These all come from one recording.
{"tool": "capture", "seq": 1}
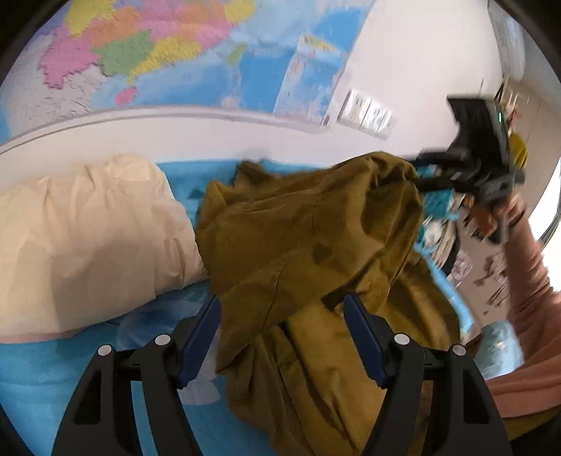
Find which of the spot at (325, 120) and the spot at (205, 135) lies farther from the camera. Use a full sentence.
Comparing the spot at (205, 135) and the spot at (325, 120), the more distant object is the spot at (325, 120).
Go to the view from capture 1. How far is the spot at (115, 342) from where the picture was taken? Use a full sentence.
The camera is separated from the spot at (115, 342) by 14.7 cm.
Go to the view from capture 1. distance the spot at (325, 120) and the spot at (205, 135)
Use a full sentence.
Measured in 3D, the distance from the spot at (325, 120) to the spot at (205, 135) is 28.4 cm.
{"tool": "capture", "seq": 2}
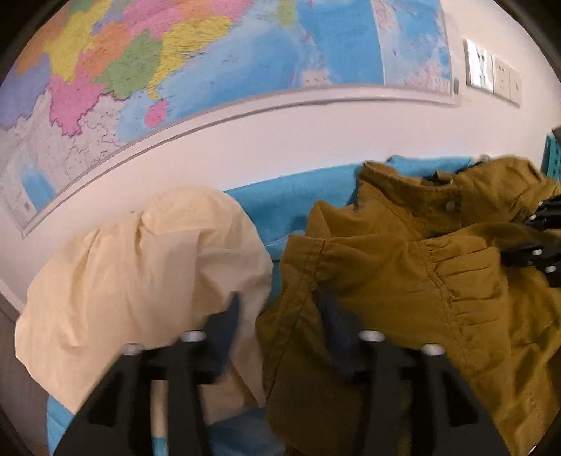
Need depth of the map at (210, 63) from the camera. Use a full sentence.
The map at (210, 63) sits 17.0 cm from the camera.
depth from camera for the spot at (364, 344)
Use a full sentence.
The distance between the lens and the spot at (364, 344) is 7.1 cm.
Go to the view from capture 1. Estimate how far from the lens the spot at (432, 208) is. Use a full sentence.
The spot at (432, 208) lies at roughly 76.8 cm from the camera.
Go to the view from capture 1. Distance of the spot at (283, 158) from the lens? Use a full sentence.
The spot at (283, 158) has a depth from the camera of 48.7 cm.
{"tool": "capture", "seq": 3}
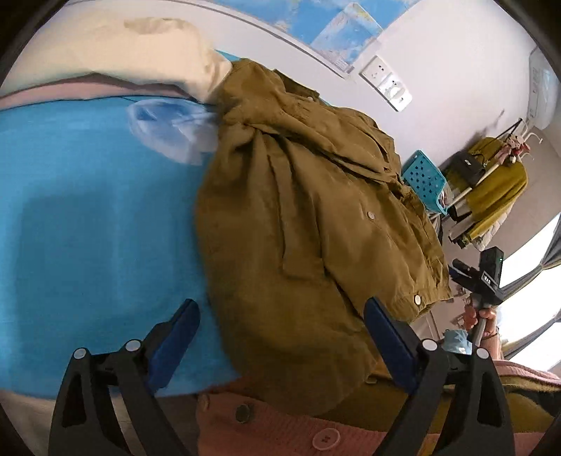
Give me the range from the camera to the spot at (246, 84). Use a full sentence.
From where the picture was taken, the spot at (246, 84) is about 22.4 cm away.
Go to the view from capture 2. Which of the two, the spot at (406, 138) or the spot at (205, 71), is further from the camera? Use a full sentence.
Ranking the spot at (406, 138) and the spot at (205, 71) by depth, the farther comes out as the spot at (406, 138).
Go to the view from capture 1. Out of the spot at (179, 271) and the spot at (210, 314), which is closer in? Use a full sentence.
Between the spot at (179, 271) and the spot at (210, 314), the lens is nearest to the spot at (210, 314).
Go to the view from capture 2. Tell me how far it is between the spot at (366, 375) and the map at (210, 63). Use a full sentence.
Taking depth into account, the spot at (366, 375) and the map at (210, 63) are 28.8 cm apart.
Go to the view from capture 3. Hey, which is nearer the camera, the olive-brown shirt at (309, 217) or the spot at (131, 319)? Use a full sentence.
Depth-wise, of the olive-brown shirt at (309, 217) and the spot at (131, 319), the nearer is the spot at (131, 319).
